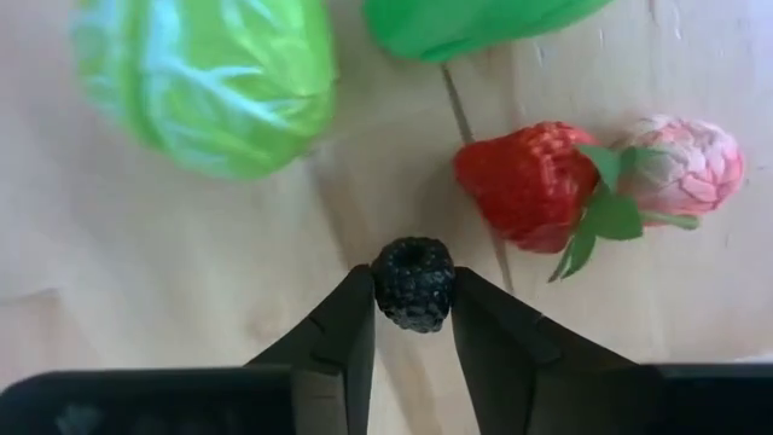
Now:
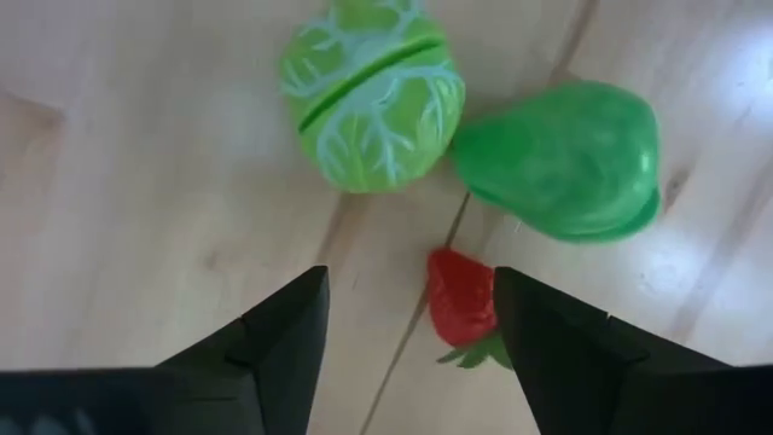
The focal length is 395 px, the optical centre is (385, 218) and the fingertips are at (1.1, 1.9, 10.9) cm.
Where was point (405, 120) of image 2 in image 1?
[217, 43]
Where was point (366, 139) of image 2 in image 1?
[203, 102]
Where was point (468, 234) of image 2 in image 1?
[484, 113]
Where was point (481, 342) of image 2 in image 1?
[582, 225]
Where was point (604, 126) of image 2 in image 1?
out of view
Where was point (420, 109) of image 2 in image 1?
[219, 15]
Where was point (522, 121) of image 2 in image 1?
out of view
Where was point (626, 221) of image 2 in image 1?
out of view
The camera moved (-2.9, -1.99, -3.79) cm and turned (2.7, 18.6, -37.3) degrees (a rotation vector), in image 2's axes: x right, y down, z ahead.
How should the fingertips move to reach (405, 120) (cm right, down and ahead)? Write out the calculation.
Match in image 1: (217, 43)
Lens distortion: small
Without the rotation = (217, 43) rotated by (-2.7, -18.6, 37.3) degrees = (222, -77)
Parallax in y = -77 − 120 = -197 px
Pixels from centre = -77 − 218 = -295 px
Depth = (focal length × move down − pixels from centre × move ahead) ÷ parallax = (395 × (-1.99) − (-295) × (-3.79)) ÷ (-197) = (-786.05 − 1118.05) ÷ (-197) = -1904.1 ÷ (-197) = 9.7 cm
Right of the camera = (x − centre x) × depth ÷ focal length = (405 − 385) × 9.7 ÷ 395 = 0.5 cm
Down from the camera = (y − centre y) × depth ÷ focal length = (120 − 218) × 9.7 ÷ 395 = -2.4 cm
Offset = (right, down, depth) − fingertips = (0.5, -2.4, 9.7) − (1.1, 1.9, 10.9) = (-0.6, -4.3, -1.2) cm
Between the fingers? no
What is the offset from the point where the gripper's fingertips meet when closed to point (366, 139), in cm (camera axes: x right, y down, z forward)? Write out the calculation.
Match in image 1: (203, 102)
Lens distortion: small
Without the rotation = (203, 102) rotated by (-2.7, -18.6, 37.3) degrees = (163, -43)
Parallax in x = 163 − 366 = -203 px
Pixels from centre = 163 − 385 = -222 px
Depth = (focal length × move right − pixels from centre × move ahead) ÷ parallax = (395 × (-2.9) − (-222) × (-3.79)) ÷ (-203) = (-1145.5 − 841.38) ÷ (-203) = -1986.88 ÷ (-203) = 9.8 cm
Right of the camera = (x − centre x) × depth ÷ focal length = (366 − 385) × 9.8 ÷ 395 = -0.5 cm
Down from the camera = (y − centre y) × depth ÷ focal length = (139 − 218) × 9.8 ÷ 395 = -2.0 cm
Offset = (right, down, depth) − fingertips = (-0.5, -2.0, 9.8) − (1.1, 1.9, 10.9) = (-1.6, -3.9, -1.1) cm
Between the fingers? no
